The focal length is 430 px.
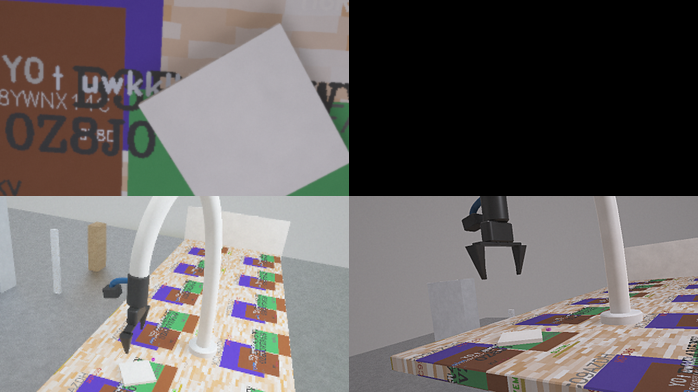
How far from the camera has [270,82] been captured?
222 millimetres

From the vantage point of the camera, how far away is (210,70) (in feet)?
0.731

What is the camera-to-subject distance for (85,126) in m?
0.241

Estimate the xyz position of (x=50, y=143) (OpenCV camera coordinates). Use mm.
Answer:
(-70, 26, 245)

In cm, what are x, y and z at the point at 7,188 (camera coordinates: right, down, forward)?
(-9.7, 5.3, 25.2)

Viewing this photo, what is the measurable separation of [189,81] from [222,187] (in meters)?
0.062

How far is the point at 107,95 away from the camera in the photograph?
237 millimetres

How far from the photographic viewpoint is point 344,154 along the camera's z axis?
226mm

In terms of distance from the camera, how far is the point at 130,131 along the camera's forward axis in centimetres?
24.0

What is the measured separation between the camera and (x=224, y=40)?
22.7cm

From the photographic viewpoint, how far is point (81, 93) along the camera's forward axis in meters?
0.238

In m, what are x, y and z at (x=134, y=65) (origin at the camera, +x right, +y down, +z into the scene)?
(-0.022, -0.017, 0.233)

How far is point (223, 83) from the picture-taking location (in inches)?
8.80
